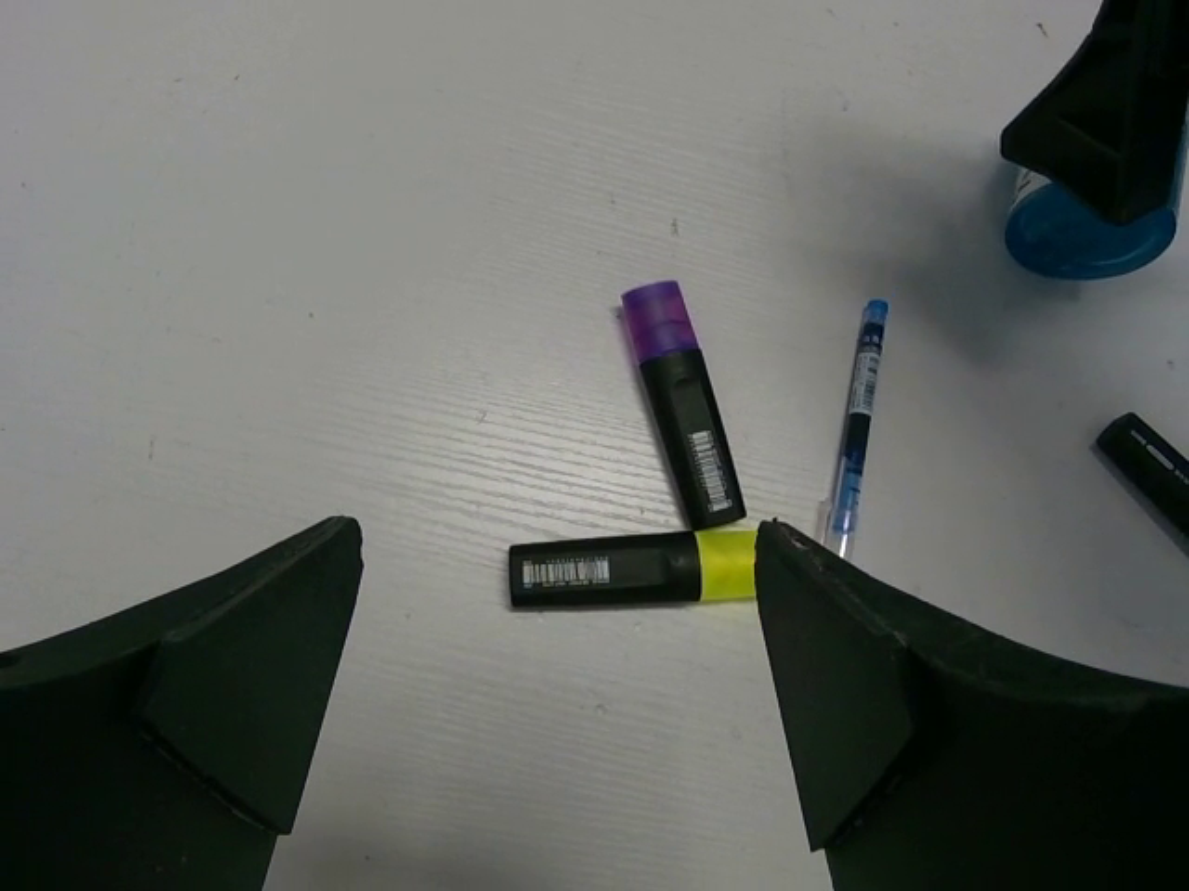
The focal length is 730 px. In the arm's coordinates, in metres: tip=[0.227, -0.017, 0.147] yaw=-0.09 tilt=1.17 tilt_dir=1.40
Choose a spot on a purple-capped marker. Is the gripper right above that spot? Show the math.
Purple-capped marker: pixel (671, 361)
Going straight down, the gripper lands at: (506, 590)
Error right in the image ~ 0.063 m
Error up in the image ~ 0.093 m
Image right, in the arm's axes = (cos(yaw), sin(yaw)) = (cos(-0.09), sin(-0.09)) = (0.996, -0.090)
Image up, in the arm's axes = (-sin(yaw), cos(yaw)) = (0.090, 0.996)
Move = error right * image right + error up * image up = 0.063 * (0.996, -0.090) + 0.093 * (0.090, 0.996) = (0.071, 0.087) m
Goal = tip + move = (0.227, -0.017) + (0.071, 0.087) = (0.298, 0.070) m
Length of the move = sqrt(0.071**2 + 0.087**2) = 0.112 m
Lined up (within 0.02 m)? 0.112 >= 0.02, so no
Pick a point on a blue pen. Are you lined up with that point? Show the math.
Blue pen: pixel (848, 483)
Going straight down, the gripper lands at: (506, 590)
Error right in the image ~ 0.141 m
Error up in the image ~ 0.047 m
Image right, in the arm's axes = (cos(yaw), sin(yaw)) = (cos(-0.09), sin(-0.09)) = (0.996, -0.090)
Image up, in the arm's axes = (-sin(yaw), cos(yaw)) = (0.090, 0.996)
Move = error right * image right + error up * image up = 0.141 * (0.996, -0.090) + 0.047 * (0.090, 0.996) = (0.145, 0.034) m
Goal = tip + move = (0.227, -0.017) + (0.145, 0.034) = (0.372, 0.017) m
Length of the move = sqrt(0.145**2 + 0.034**2) = 0.149 m
Lined up (within 0.02 m)? 0.149 >= 0.02, so no
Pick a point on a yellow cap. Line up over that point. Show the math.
Yellow cap: pixel (725, 552)
Going straight down, the gripper lands at: (506, 590)
Error right in the image ~ 0.083 m
Error up in the image ~ 0.016 m
Image right, in the arm's axes = (cos(yaw), sin(yaw)) = (cos(-0.09), sin(-0.09)) = (0.996, -0.090)
Image up, in the arm's axes = (-sin(yaw), cos(yaw)) = (0.090, 0.996)
Move = error right * image right + error up * image up = 0.083 * (0.996, -0.090) + 0.016 * (0.090, 0.996) = (0.084, 0.008) m
Goal = tip + move = (0.227, -0.017) + (0.084, 0.008) = (0.311, -0.009) m
Length of the move = sqrt(0.084**2 + 0.008**2) = 0.084 m
Lined up before the move (within 0.02 m)? 0.084 >= 0.02, so no
